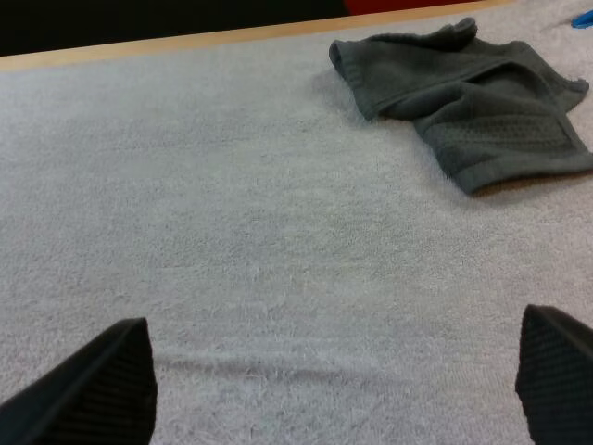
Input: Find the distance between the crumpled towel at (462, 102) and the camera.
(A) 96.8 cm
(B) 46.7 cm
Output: (B)
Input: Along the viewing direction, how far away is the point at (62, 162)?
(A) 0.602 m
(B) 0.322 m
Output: (A)
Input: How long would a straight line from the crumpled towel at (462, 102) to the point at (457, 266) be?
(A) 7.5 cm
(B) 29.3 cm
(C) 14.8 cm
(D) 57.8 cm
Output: (C)
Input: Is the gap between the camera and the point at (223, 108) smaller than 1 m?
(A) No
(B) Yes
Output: (B)
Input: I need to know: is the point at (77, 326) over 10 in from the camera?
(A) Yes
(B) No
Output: (A)
